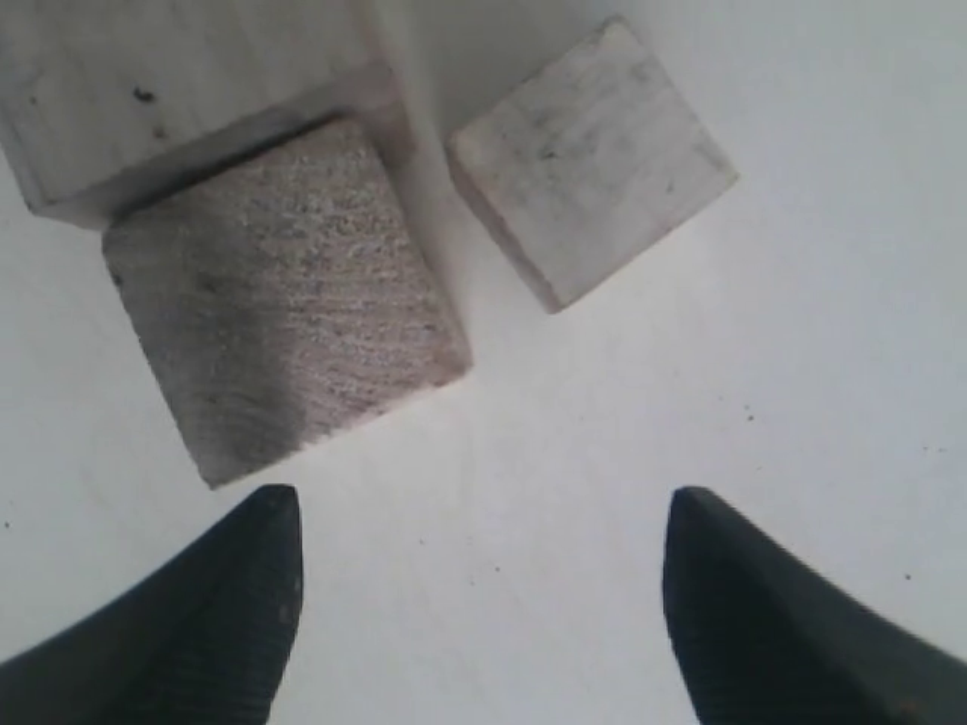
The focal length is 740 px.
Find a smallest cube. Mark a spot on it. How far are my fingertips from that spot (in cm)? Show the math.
Where the fingertips would meet: at (478, 531), depth ≈ 12.0 cm
Smallest cube: at (590, 159), depth ≈ 12.9 cm
Ahead = object depth − fingertip depth = 12.9 − 12.0 = 0.9 cm
Right of the fingertips ≈ 1.9 cm
Down from the fingertips ≈ -6.2 cm
Straight-line distance = √(ahead² + right² + down²) = √(0.9² + 1.9² + (-6.2)²) = 6.5 cm
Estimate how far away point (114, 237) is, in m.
0.119
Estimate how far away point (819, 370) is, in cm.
16.9
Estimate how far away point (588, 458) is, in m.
0.170
